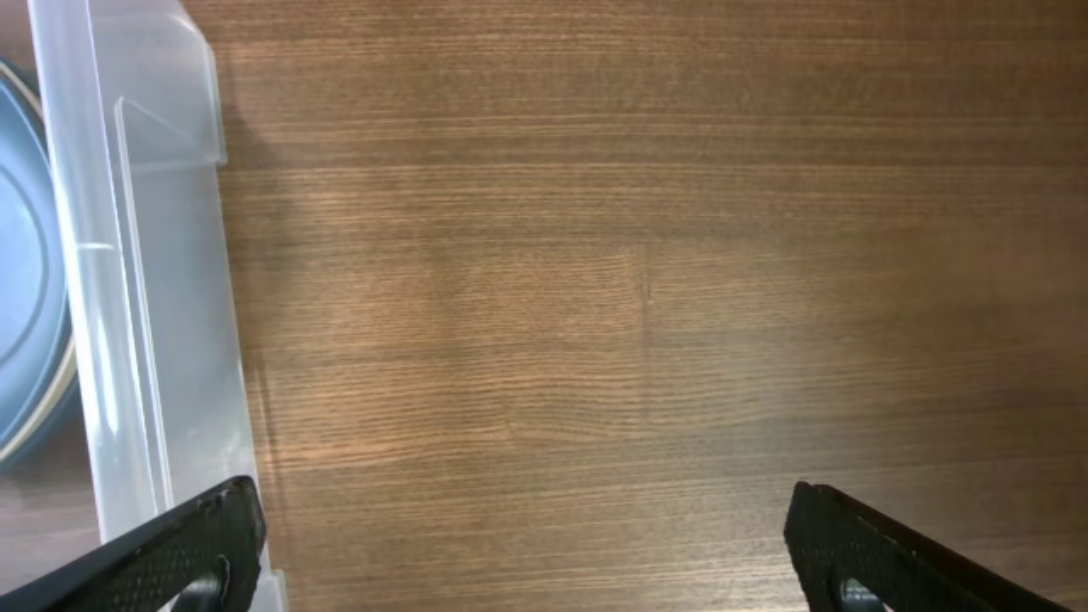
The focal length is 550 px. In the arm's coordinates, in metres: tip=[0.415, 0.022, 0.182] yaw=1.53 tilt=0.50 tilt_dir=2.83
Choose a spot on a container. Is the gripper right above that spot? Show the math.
Container: at (123, 51)
Where the gripper would land: (486, 389)
Offset right in the image: about -0.117 m
Offset up in the image: about 0.113 m
Image right, in the arm's axes = (cos(yaw), sin(yaw)) = (cos(1.53), sin(1.53)) = (0.041, 0.999)
Image up, in the arm's axes = (-sin(yaw), cos(yaw)) = (-0.999, 0.041)
Move = offset right * image right + offset up * image up = -0.117 * (0.041, 0.999) + 0.113 * (-0.999, 0.041) = (-0.118, -0.112) m
Goal = tip + move = (0.415, 0.022) + (-0.118, -0.112) = (0.297, -0.090) m
Distance to move = sqrt((-0.118)^2 + (-0.112)^2) = 0.163 m
Lined up (within 0.02 m)? 0.163 >= 0.02, so no
